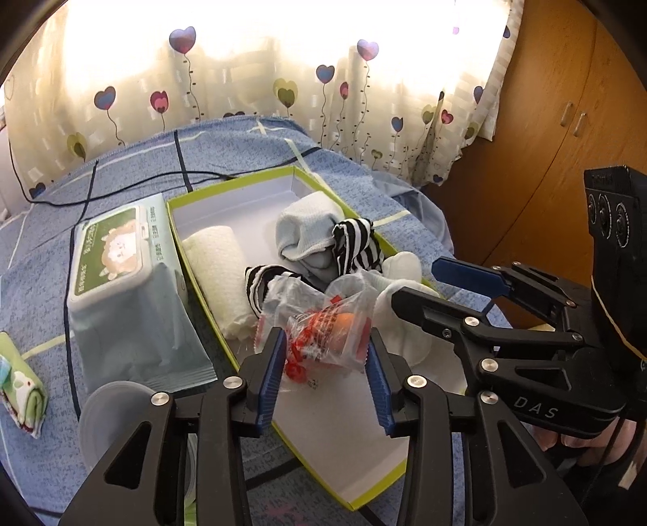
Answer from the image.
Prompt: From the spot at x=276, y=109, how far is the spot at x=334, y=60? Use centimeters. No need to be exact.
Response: 18 cm

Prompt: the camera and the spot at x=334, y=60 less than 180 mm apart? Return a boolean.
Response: false

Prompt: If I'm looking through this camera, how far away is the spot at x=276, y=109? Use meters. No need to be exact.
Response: 0.49 m

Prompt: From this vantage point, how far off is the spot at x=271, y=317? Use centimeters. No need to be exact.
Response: 14 cm

